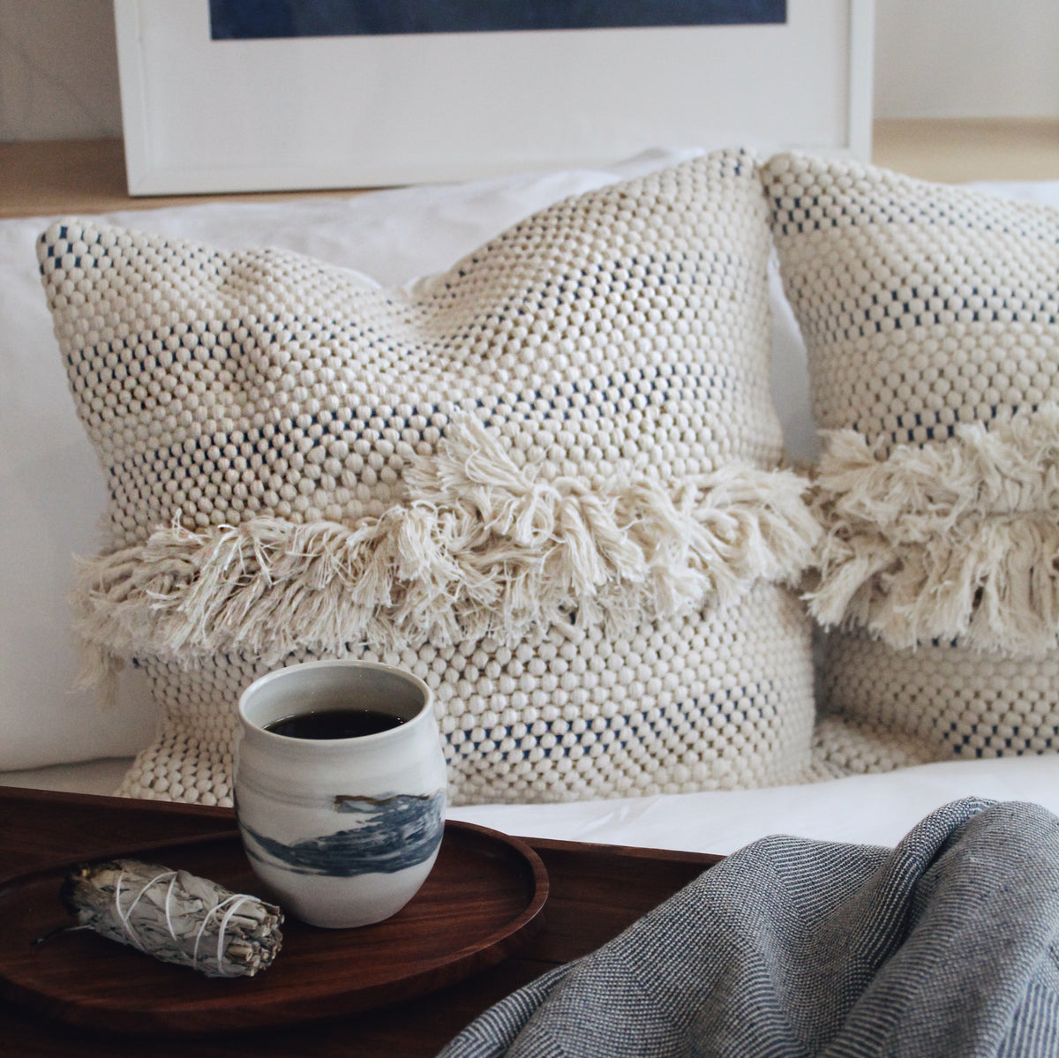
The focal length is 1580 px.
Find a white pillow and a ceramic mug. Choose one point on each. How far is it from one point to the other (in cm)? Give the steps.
White pillow: at (456, 491), depth ≈ 91.3 cm
Ceramic mug: at (339, 790), depth ≈ 68.6 cm
Difference in the image plane ≈ 14.1 cm
Depth difference = 91.3 − 68.6 = 22.7 cm
Total distance = √(difference in the image plane² + depth difference²) = √(14.1² + 22.7²) = 26.7 cm
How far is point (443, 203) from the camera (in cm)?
124.7
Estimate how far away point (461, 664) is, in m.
0.935
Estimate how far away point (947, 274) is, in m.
1.017
